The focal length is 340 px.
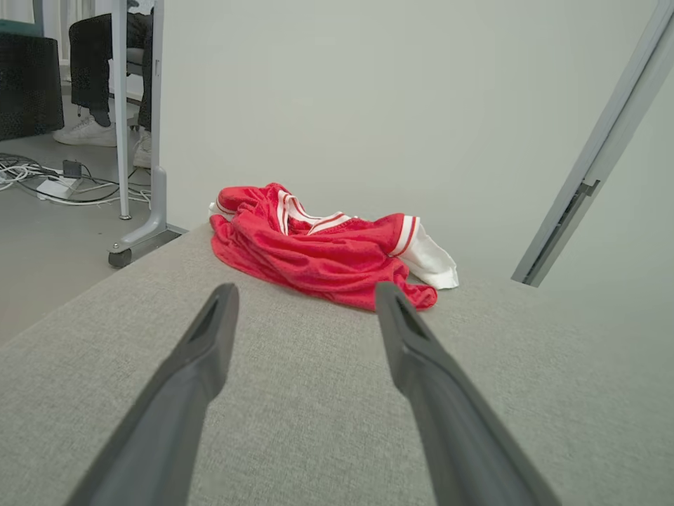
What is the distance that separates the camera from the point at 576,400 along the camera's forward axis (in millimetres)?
282

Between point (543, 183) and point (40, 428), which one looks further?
point (543, 183)

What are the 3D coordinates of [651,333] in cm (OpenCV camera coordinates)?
(39.8, 10.2, 44.1)

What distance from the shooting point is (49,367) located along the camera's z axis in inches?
8.04

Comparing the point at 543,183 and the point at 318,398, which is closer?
the point at 318,398

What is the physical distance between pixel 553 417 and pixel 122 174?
133.7 cm

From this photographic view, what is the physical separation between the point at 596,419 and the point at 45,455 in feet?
1.217

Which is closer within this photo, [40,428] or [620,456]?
[40,428]

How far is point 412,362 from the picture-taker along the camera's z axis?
75mm

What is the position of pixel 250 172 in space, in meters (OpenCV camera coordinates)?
(-0.230, -0.216, 0.917)

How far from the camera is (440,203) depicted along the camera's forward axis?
830 millimetres

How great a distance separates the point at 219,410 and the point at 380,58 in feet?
2.486

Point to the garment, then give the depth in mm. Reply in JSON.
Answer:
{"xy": [322, 249], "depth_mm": 330}

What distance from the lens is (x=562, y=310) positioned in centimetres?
44.0

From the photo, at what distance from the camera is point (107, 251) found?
1049 mm

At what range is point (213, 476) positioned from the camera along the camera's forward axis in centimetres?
17.4

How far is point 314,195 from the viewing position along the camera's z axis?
2.945 feet

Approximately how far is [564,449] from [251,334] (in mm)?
240
